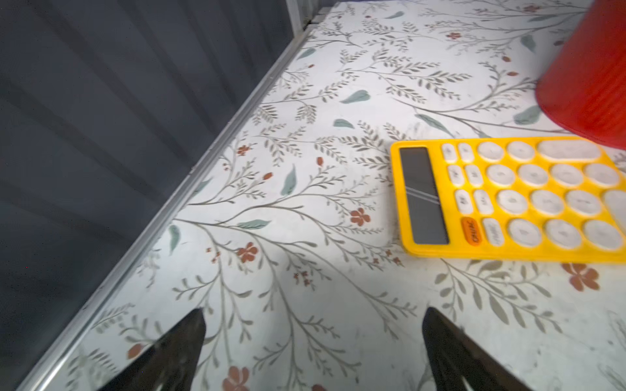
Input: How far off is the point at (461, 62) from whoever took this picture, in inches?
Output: 9.2 inches
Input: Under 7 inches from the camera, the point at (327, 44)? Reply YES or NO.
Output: NO
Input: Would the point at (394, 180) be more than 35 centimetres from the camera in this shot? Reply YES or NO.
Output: NO
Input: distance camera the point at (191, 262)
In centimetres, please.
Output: 17.6 centimetres
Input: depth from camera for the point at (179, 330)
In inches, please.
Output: 3.1 inches
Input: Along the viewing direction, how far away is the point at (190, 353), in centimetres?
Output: 8.4 centimetres
